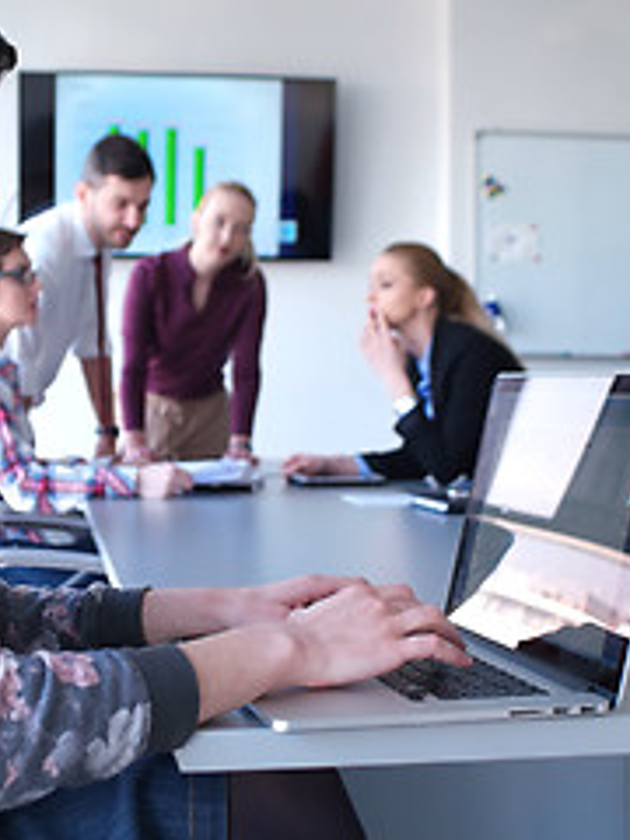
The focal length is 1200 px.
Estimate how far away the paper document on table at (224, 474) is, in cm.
247.8
